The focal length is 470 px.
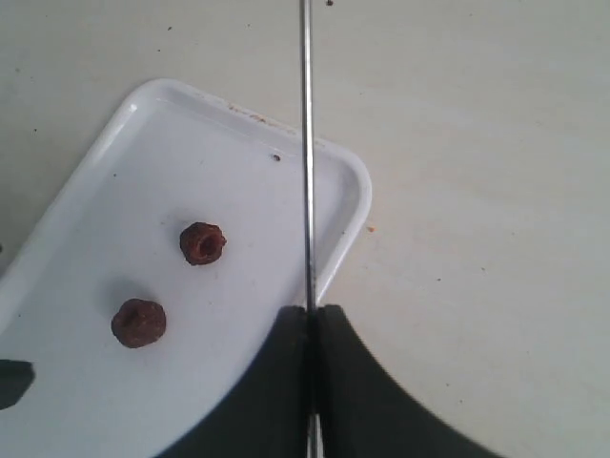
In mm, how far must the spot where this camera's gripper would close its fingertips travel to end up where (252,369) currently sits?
35

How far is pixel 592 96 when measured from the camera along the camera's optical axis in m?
0.237

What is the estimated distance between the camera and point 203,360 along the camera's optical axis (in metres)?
0.250

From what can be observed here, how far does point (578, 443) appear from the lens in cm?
18.9

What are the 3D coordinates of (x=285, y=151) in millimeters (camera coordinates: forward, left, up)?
(280, 11, 35)

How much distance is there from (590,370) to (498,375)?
0.036 meters

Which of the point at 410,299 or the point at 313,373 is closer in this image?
the point at 313,373

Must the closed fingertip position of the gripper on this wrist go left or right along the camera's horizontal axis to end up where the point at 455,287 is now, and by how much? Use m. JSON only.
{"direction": "right", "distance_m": 0.071}

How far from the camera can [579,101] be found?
239mm

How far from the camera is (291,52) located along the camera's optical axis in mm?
310

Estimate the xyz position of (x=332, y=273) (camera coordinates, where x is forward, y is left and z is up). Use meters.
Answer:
(0.237, -0.015, -0.032)

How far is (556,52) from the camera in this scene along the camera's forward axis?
252 mm

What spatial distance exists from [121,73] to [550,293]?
1.034ft

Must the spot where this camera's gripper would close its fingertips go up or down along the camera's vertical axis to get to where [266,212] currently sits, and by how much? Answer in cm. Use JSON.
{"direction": "up", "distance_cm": 3.2}

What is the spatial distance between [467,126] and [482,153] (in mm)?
18

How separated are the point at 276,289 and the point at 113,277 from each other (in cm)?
10.7

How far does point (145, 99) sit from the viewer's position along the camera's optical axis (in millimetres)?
326

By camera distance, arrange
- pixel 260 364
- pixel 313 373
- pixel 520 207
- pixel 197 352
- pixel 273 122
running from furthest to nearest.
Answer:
1. pixel 273 122
2. pixel 197 352
3. pixel 520 207
4. pixel 313 373
5. pixel 260 364

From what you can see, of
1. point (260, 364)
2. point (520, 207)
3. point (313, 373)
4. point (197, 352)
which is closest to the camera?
point (260, 364)

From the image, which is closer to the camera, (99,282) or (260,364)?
(260,364)

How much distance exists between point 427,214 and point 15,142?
0.312m

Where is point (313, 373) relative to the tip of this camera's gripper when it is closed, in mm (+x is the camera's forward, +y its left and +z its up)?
(-11, -1, -4)

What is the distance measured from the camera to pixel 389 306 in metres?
0.232

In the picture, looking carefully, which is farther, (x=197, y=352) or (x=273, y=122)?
(x=273, y=122)

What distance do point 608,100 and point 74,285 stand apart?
12.40 inches

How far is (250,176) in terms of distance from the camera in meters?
0.282

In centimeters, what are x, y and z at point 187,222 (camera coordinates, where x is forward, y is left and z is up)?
(28.4, 7.0, -0.8)
